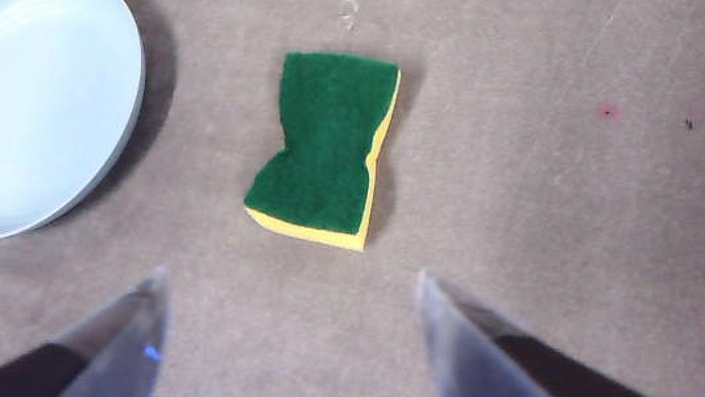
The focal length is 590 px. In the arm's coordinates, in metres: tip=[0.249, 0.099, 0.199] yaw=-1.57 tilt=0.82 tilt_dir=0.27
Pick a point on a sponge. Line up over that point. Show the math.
Sponge: pixel (310, 194)
Spot straight below the gripper: (394, 370)
Error right in the picture ≈ -0.035 m
Error up in the picture ≈ 0.084 m
Picture right, in the arm's axes = (cos(yaw), sin(yaw)) = (cos(-1.57), sin(-1.57)) = (0.001, -1.000)
Picture up, in the arm's axes = (-sin(yaw), cos(yaw)) = (1.000, 0.001)
Move = error right × picture right + error up × picture up = -0.035 × (0.001, -1.000) + 0.084 × (1.000, 0.001) = (0.084, 0.035) m
New position = tip + move = (0.249, 0.099) + (0.084, 0.035) = (0.333, 0.134) m
Distance to move = √(0.084² + 0.035²) = 0.091 m
Lined up already (within 0.02 m)? 0.091 ≥ 0.02, so no
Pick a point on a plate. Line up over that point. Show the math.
Plate: pixel (17, 110)
Spot straight below the gripper: (394, 370)
Error right in the picture ≈ -0.255 m
Error up in the picture ≈ 0.179 m
Picture right, in the arm's axes = (cos(yaw), sin(yaw)) = (cos(-1.57), sin(-1.57)) = (0.001, -1.000)
Picture up, in the arm's axes = (-sin(yaw), cos(yaw)) = (1.000, 0.001)
Move = error right × picture right + error up × picture up = -0.255 × (0.001, -1.000) + 0.179 × (1.000, 0.001) = (0.179, 0.255) m
New position = tip + move = (0.249, 0.099) + (0.179, 0.255) = (0.428, 0.354) m
Distance to move = √(0.179² + 0.255²) = 0.312 m
Lined up already (within 0.02 m)? 0.312 ≥ 0.02, so no
